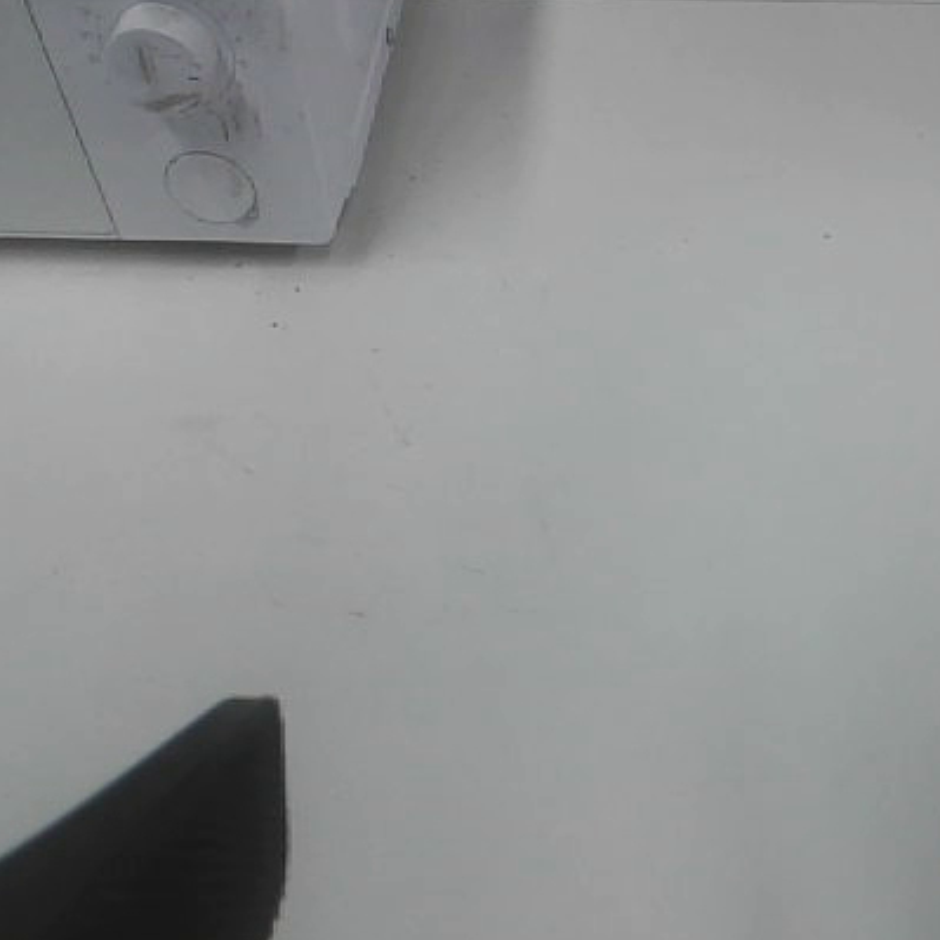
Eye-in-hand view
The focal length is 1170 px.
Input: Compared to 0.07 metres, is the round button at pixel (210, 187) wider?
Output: No
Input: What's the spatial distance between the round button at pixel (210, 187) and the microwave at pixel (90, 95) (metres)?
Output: Roughly 0.055 metres.
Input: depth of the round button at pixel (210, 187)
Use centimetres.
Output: 49.2 centimetres, roughly.
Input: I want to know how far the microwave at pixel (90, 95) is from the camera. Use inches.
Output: Its depth is about 18.1 inches.
